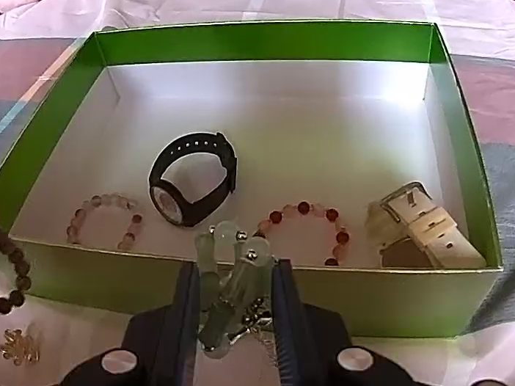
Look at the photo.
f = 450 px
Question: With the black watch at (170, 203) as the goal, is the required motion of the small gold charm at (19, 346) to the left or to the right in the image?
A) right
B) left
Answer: A

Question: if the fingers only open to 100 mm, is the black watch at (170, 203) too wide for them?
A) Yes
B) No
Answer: B

